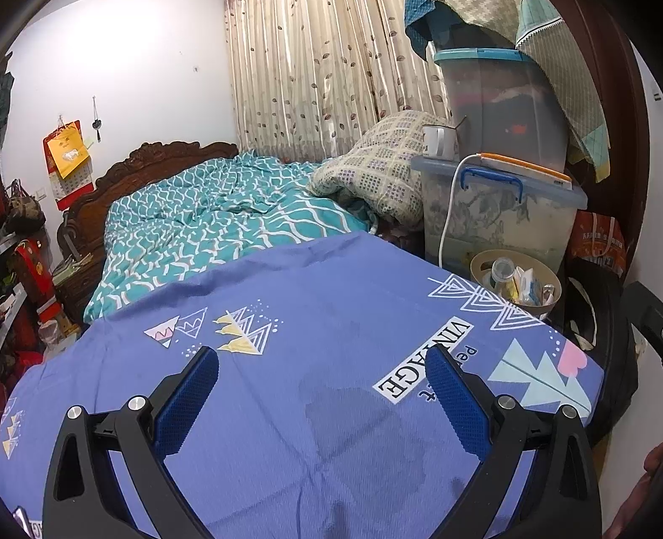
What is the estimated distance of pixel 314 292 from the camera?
0.46 m

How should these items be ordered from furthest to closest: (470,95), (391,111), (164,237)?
(391,111)
(164,237)
(470,95)

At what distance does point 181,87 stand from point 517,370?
2677mm

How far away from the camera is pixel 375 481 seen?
16.9cm

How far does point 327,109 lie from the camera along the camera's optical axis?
1421 millimetres

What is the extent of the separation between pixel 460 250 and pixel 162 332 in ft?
2.36

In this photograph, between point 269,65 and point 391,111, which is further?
point 269,65

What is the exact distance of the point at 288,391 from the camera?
0.897ft

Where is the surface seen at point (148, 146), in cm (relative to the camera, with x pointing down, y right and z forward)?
(-103.3, -147.9, 155.0)

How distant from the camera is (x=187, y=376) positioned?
79 millimetres

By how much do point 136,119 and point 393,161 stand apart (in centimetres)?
211.9

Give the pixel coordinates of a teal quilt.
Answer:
(212,223)

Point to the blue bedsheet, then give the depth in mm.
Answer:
(313, 417), 239 mm

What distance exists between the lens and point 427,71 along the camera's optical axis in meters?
0.92

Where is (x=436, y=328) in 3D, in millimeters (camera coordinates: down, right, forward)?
(81, 146, 333)

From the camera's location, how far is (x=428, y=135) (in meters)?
0.54

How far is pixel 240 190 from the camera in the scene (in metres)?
1.48

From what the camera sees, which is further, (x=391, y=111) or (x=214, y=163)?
(x=214, y=163)

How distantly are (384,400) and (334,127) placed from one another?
161.5cm
